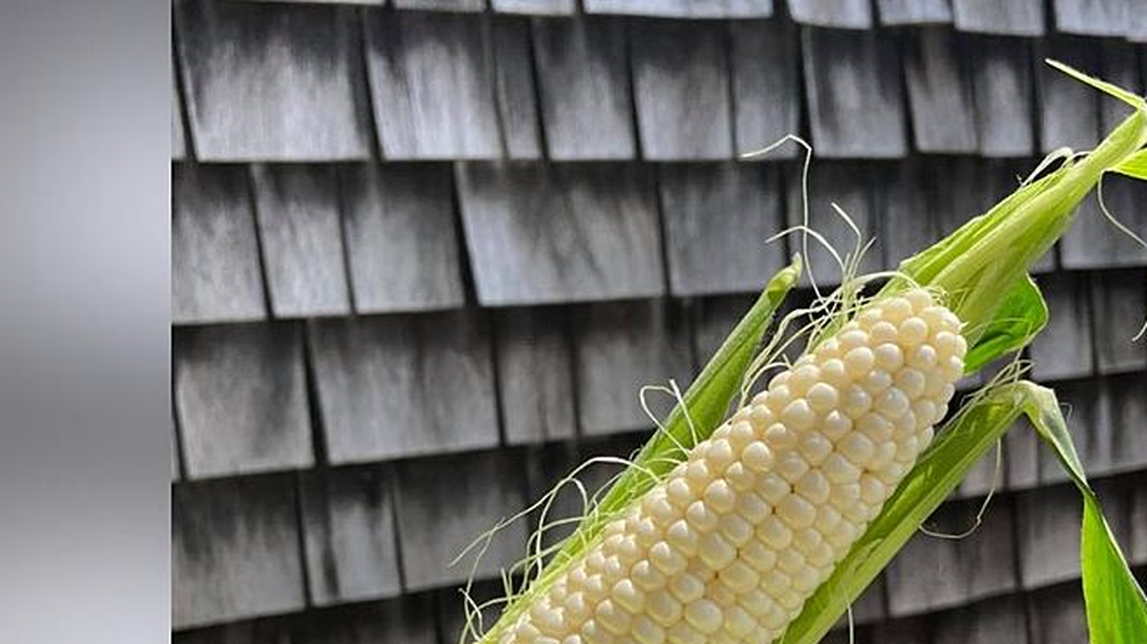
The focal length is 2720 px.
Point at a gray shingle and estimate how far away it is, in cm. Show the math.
Position in the image: (561, 232)
Endpoints: (463, 222), (659, 241)
Size in the image = √((659 - 463)² + (241 - 222)²) = 197 px
Physical size ≈ 14.0 cm
Depth = focal length · physical size / size in the image = 2720 · 14.0 / 197 = 193.3 cm
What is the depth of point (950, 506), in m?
2.116
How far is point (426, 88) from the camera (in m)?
1.884
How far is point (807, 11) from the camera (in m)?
2.029
